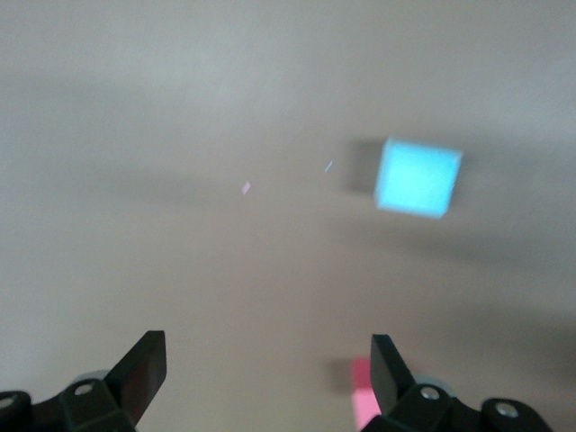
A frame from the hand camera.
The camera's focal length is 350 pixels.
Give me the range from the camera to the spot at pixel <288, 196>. Roughly 41.2 centimeters.
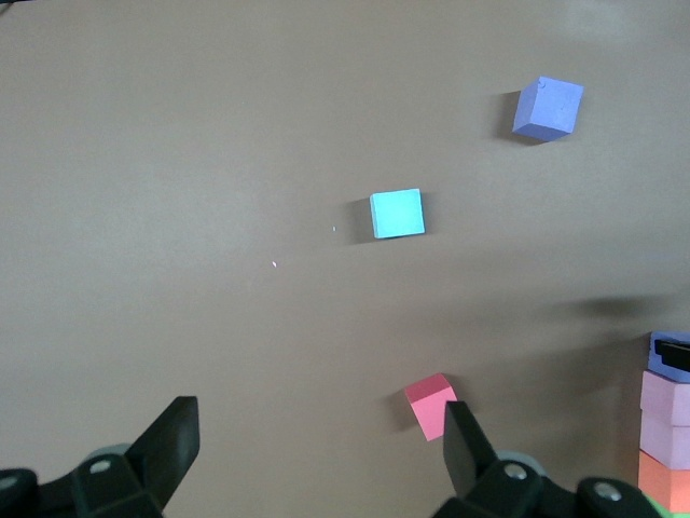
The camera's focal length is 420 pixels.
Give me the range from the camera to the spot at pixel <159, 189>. Roughly 59.5 centimeters.
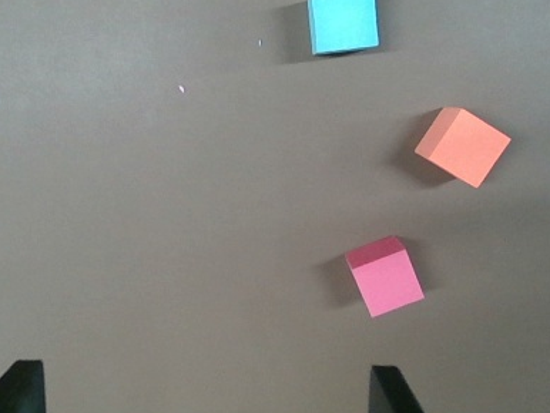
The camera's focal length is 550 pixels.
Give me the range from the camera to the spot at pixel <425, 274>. Roughly 66.2 centimeters.
